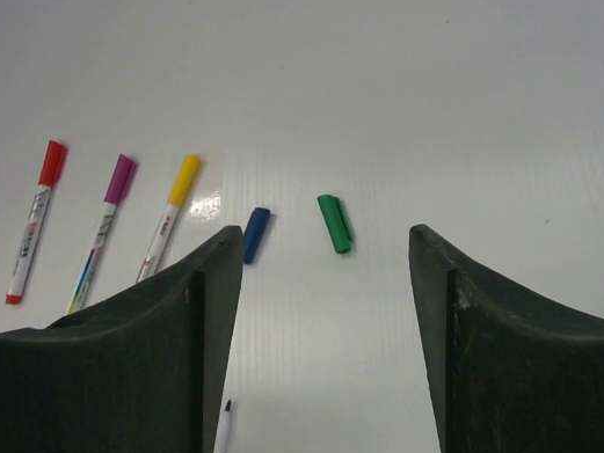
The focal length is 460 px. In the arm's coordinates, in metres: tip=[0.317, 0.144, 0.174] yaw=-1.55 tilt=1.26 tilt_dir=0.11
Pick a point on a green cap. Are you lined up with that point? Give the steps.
Green cap: at (333, 210)
Spot straight below the gripper: (398, 294)
Gap right in the picture ~ -0.040 m
Gap up in the picture ~ 0.056 m
Picture right, in the arm's axes = (cos(yaw), sin(yaw)) = (cos(-1.55), sin(-1.55)) = (0.021, -1.000)
Picture up, in the arm's axes = (-sin(yaw), cos(yaw)) = (1.000, 0.021)
Move = gap right * picture right + gap up * picture up = -0.040 * (0.021, -1.000) + 0.056 * (1.000, 0.021) = (0.055, 0.041) m
Goal = tip + move = (0.317, 0.144) + (0.055, 0.041) = (0.372, 0.185) m
Length of the move = sqrt(0.055**2 + 0.041**2) = 0.069 m
Lined up (within 0.02 m)? 0.069 >= 0.02, so no
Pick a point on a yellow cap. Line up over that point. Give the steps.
Yellow cap: at (190, 163)
Spot straight below the gripper: (398, 294)
Gap right in the picture ~ -0.155 m
Gap up in the picture ~ 0.104 m
Picture right, in the arm's axes = (cos(yaw), sin(yaw)) = (cos(-1.55), sin(-1.55)) = (0.021, -1.000)
Picture up, in the arm's axes = (-sin(yaw), cos(yaw)) = (1.000, 0.021)
Move = gap right * picture right + gap up * picture up = -0.155 * (0.021, -1.000) + 0.104 * (1.000, 0.021) = (0.101, 0.157) m
Goal = tip + move = (0.317, 0.144) + (0.101, 0.157) = (0.418, 0.301) m
Length of the move = sqrt(0.101**2 + 0.157**2) = 0.187 m
Lined up to begin with (within 0.02 m)? 0.187 >= 0.02, so no
